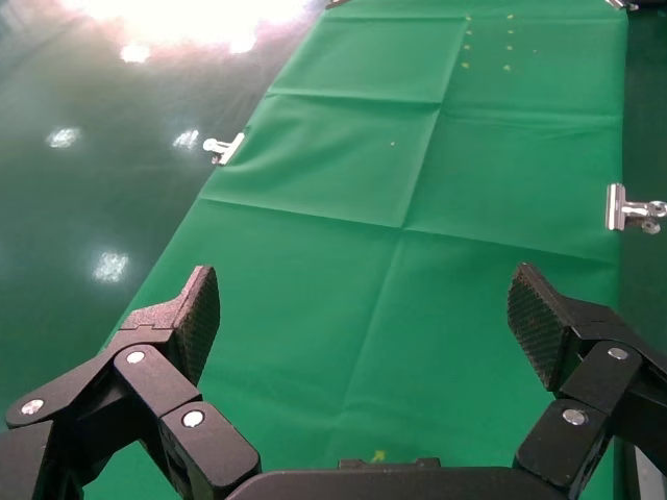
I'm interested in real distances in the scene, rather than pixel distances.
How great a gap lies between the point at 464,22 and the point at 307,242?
59.6cm

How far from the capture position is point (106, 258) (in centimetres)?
63.7

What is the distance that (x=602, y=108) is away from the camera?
2.305 feet

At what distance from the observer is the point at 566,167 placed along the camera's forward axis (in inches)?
25.36

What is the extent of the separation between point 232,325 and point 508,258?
1.153 ft

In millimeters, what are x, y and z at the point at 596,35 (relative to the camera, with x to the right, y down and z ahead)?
(472, -385, 812)

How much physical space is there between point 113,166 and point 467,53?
2.148 ft

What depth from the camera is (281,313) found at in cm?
55.7

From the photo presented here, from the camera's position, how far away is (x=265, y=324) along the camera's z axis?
0.55 metres

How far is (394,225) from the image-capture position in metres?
0.62

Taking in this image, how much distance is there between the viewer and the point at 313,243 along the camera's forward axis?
0.61m

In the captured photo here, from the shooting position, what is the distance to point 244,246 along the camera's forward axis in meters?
0.62

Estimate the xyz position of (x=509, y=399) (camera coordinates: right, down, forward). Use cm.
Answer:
(18.3, 15.6, 46.9)

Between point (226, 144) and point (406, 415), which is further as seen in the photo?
point (226, 144)

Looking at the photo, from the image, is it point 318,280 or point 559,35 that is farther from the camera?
point 559,35

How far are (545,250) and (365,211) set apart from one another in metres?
0.24

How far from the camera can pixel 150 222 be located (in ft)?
2.20

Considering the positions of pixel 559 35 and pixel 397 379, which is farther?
pixel 559 35

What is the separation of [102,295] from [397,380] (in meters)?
0.40

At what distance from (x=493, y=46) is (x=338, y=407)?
71.1 cm

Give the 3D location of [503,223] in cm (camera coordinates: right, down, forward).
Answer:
(22.6, -3.5, 60.1)
